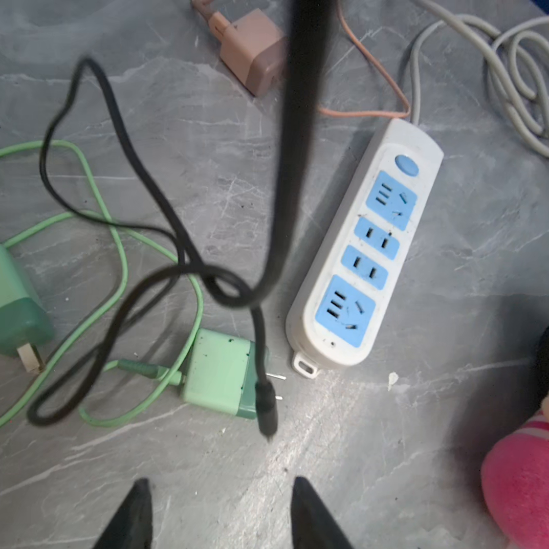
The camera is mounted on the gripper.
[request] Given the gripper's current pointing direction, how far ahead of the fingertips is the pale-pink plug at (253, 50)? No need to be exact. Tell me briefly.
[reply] Looks like 243 millimeters.
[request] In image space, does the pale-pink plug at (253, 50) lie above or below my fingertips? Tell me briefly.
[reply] In the photo, the pale-pink plug at (253, 50) is above the fingertips.
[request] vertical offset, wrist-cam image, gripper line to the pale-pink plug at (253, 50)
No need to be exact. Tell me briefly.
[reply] Offset is 127 millimeters up.
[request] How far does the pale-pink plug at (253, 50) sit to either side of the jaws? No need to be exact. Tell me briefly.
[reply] Approximately 22 millimeters right.
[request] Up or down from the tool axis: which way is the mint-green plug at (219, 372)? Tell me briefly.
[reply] Go down.
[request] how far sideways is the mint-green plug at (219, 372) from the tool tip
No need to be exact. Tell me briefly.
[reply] For the mint-green plug at (219, 372): 3 millimeters left.
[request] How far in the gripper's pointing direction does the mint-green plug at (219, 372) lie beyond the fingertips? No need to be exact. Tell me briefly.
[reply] 94 millimeters along the approach axis.
